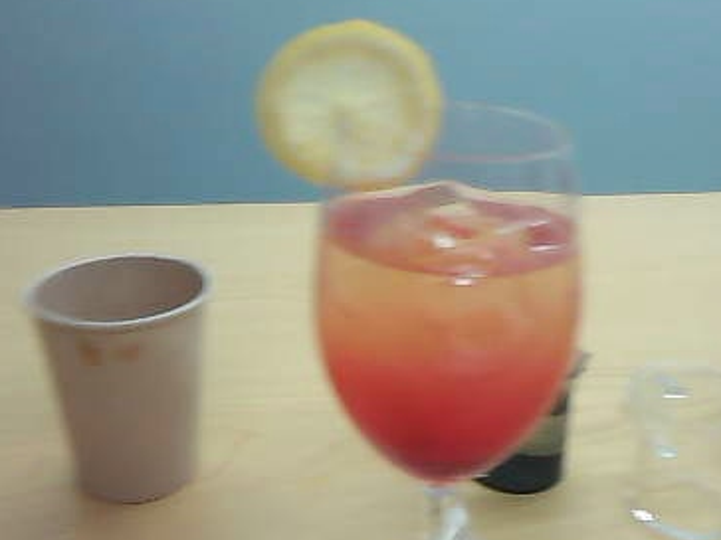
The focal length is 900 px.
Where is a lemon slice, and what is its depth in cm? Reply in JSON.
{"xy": [347, 91], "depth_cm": 24.1}
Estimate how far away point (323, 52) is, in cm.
23.5
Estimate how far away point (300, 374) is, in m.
0.518
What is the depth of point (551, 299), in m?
0.237
